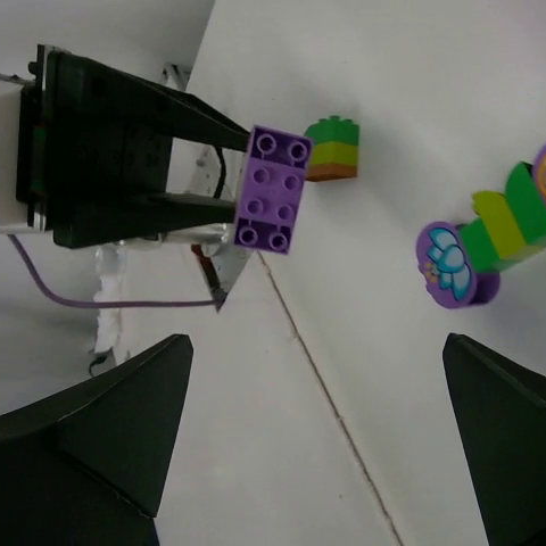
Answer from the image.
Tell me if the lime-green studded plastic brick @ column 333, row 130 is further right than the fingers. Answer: Yep
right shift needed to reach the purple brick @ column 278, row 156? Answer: Nope
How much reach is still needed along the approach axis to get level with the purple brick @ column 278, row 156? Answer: Roughly 11.4 cm
